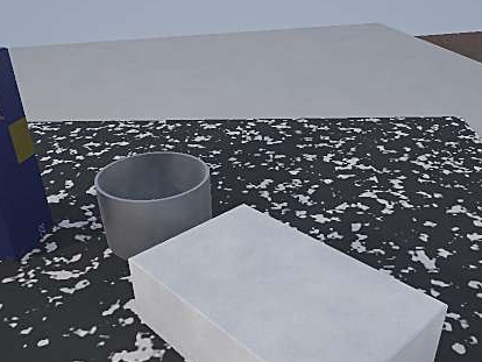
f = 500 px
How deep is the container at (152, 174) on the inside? 4 cm.
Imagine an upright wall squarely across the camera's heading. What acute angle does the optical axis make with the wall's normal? 26°.
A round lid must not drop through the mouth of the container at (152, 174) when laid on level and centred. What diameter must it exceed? 7 cm.
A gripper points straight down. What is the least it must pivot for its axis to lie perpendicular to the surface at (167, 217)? 90°.
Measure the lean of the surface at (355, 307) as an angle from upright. 90°.
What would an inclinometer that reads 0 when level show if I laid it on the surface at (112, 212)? 89°.
